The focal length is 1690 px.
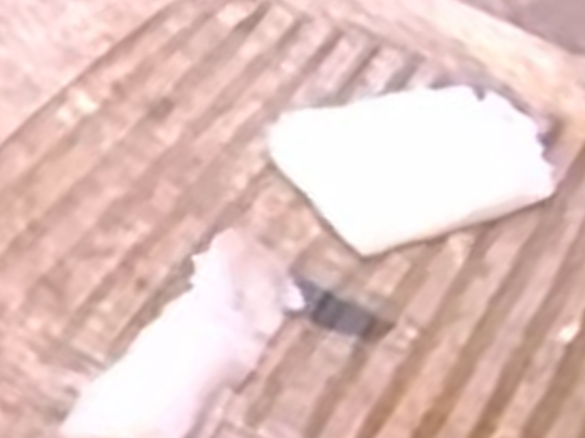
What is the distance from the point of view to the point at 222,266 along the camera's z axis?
0.504 meters

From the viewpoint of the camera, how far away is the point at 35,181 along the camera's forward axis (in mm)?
542

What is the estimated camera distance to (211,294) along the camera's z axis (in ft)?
1.634

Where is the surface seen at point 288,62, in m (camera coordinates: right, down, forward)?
(-0.001, -0.056, 0.615)

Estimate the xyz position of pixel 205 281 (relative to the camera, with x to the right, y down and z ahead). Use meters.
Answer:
(-0.025, 0.019, 0.501)

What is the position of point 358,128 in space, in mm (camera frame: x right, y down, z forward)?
(22, -30, 574)

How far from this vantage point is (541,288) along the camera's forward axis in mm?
548

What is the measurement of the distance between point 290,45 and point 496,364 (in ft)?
0.534

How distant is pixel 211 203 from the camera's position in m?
0.550

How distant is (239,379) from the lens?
0.485 meters

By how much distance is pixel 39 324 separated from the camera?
19.34 inches

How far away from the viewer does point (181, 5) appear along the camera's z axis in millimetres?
633

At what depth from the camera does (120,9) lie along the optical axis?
2.037ft
